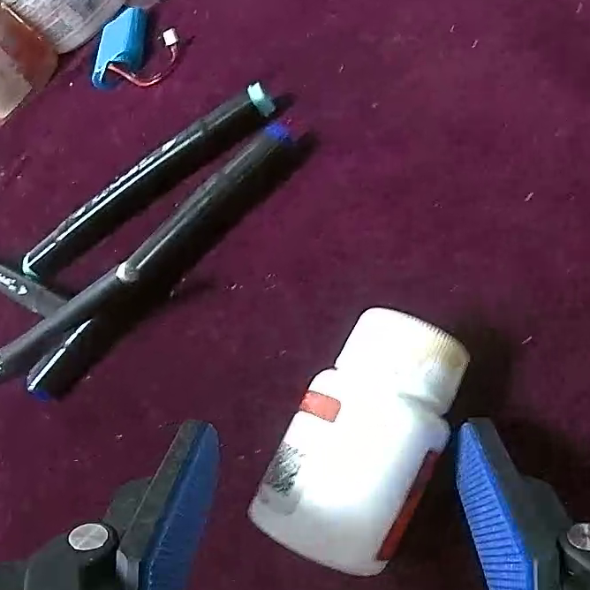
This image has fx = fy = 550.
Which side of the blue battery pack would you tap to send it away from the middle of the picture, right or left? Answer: Right.
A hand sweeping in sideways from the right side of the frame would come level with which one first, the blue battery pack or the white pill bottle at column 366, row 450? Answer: The white pill bottle.
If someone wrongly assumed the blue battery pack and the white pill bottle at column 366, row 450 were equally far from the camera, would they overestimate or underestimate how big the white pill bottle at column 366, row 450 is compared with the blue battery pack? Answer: Overestimate.
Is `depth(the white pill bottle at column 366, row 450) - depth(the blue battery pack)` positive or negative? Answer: Negative.
